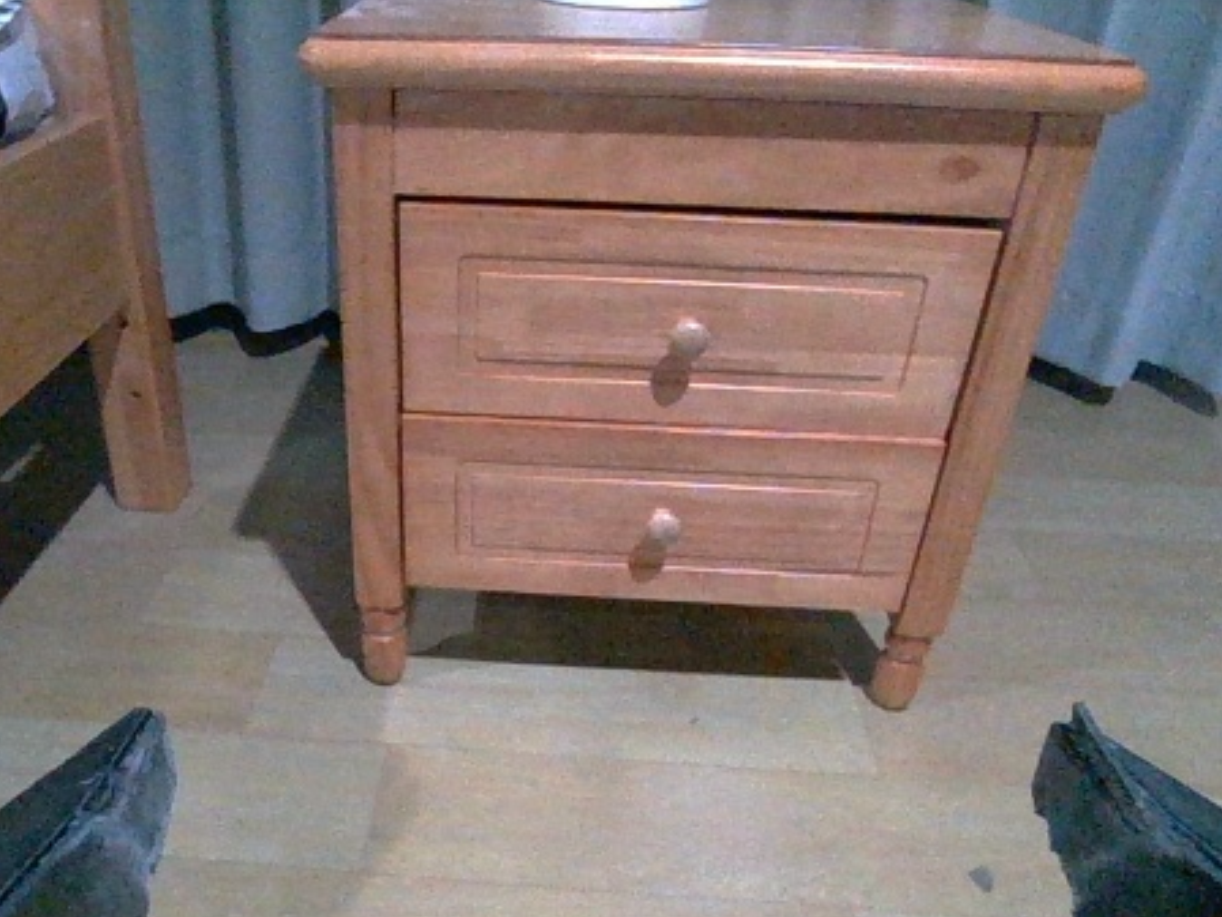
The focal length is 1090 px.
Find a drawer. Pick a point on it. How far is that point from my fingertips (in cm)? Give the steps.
Where the fingertips would meet: pixel (597, 759), depth ≈ 10.2 cm
Drawer: pixel (542, 311), depth ≈ 68.7 cm
Forward = object depth − fingertip depth = 68.7 − 10.2 = 58.5 cm
Right of the fingertips ≈ 1.7 cm
Down from the fingertips ≈ -15.9 cm
Total distance = √(forward² + right² + down²) = √(58.5² + 1.7² + (-15.9)²) = 60.6 cm
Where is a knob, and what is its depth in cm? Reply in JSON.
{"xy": [687, 338], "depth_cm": 68.5}
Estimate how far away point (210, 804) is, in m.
0.741
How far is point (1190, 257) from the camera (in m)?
1.263
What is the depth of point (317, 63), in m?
0.594
